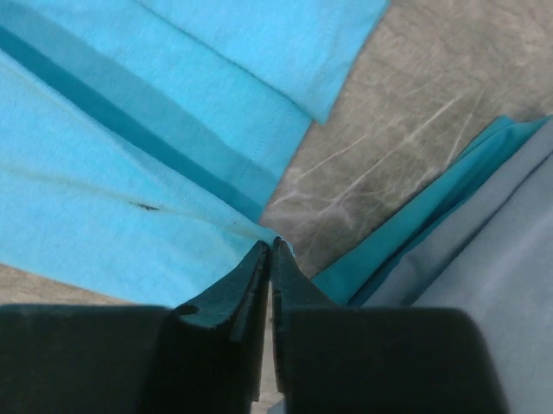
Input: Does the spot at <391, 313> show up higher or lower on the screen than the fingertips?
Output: Lower.
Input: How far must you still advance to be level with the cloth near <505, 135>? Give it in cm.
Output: 6.5
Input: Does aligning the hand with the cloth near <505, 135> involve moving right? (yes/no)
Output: Yes.
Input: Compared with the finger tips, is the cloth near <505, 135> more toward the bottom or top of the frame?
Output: Top.
